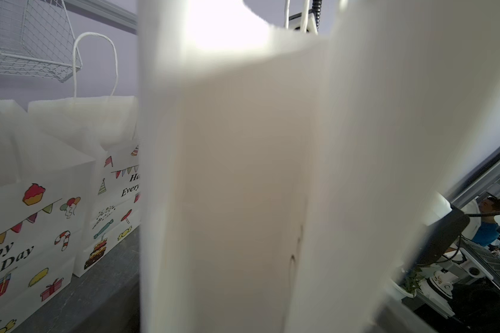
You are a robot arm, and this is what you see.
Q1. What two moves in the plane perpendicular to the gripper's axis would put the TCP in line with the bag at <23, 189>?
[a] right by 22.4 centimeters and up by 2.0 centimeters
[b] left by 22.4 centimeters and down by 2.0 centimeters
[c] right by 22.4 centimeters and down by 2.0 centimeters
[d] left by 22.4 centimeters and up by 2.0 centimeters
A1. [b]

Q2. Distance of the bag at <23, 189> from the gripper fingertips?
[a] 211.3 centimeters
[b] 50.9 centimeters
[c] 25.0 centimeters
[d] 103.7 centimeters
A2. [c]

